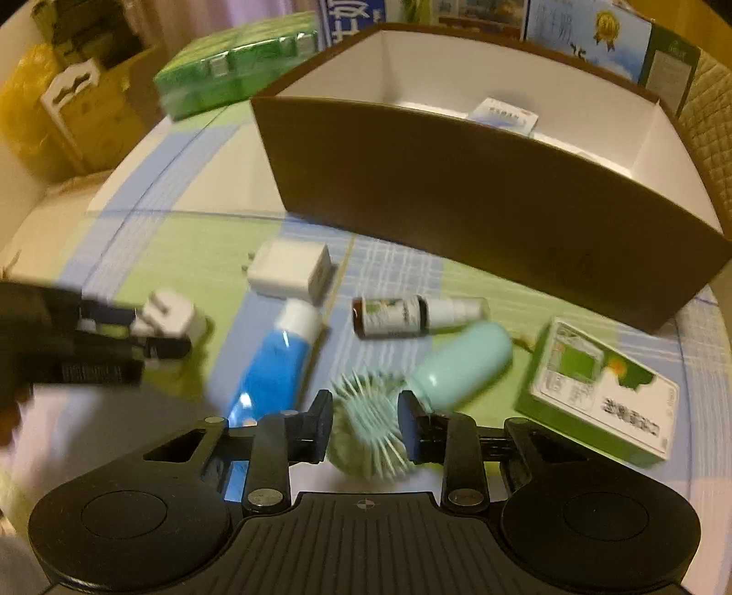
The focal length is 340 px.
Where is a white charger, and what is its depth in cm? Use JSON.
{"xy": [286, 267], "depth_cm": 23.5}
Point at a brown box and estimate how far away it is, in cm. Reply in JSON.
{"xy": [600, 211], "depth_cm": 15.4}
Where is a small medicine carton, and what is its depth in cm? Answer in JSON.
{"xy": [580, 376], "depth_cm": 16.8}
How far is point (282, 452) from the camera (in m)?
0.07
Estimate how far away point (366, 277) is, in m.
0.26
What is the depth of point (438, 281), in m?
0.25
